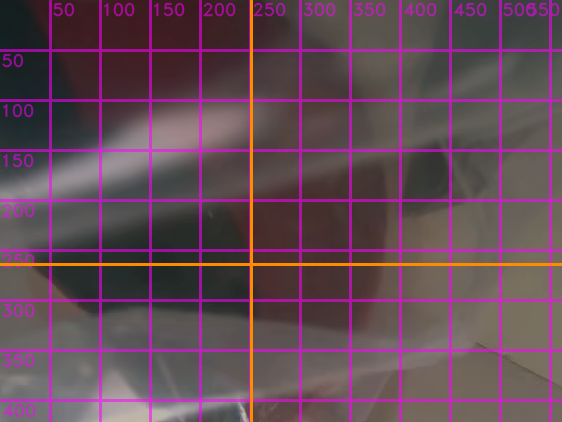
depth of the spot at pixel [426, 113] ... 11.5 cm.
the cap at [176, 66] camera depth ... 10.5 cm.
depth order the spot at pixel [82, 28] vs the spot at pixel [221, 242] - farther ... The spot at pixel [221, 242].
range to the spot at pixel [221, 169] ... 15.9 cm.
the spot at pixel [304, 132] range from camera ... 13.8 cm.
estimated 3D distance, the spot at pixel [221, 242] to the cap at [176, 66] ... 8.3 cm.
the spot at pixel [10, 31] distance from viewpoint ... 10.6 cm.
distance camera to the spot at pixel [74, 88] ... 11.3 cm.
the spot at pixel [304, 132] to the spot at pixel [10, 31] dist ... 8.0 cm.
